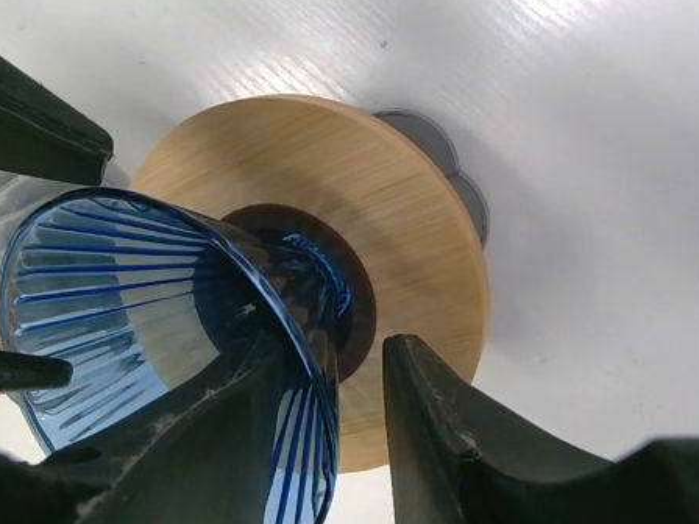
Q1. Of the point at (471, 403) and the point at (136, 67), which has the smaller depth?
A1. Looks like the point at (471, 403).

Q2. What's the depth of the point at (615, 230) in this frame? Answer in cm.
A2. Maybe 23.5 cm.

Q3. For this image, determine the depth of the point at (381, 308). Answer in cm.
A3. Roughly 17.3 cm.

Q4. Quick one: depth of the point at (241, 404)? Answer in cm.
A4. 9.8 cm, roughly.

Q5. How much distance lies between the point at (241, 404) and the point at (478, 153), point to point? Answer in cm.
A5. My estimate is 17.3 cm.

